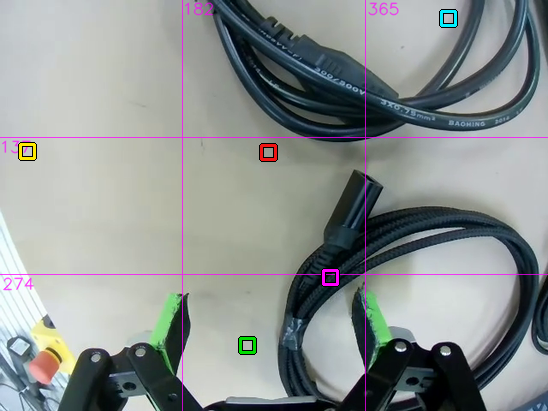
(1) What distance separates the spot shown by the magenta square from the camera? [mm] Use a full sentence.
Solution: Seen from the camera, the spot shown by the magenta square lies at a depth of 135 millimetres.
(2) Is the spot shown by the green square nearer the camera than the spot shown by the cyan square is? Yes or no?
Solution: No.
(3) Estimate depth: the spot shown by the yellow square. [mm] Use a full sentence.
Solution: The camera's distance to the spot shown by the yellow square comes out to 136 millimetres.
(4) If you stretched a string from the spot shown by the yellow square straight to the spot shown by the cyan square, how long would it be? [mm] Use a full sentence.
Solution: A straight line from the spot shown by the yellow square to the spot shown by the cyan square would be 231 millimetres long.
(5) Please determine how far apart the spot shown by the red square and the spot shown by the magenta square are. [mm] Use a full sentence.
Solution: distance from the spot shown by the red square to the spot shown by the magenta square is roughly 62 millimetres
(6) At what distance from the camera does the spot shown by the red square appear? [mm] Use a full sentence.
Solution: From the look of it, the spot shown by the red square is 132 millimetres from the camera.
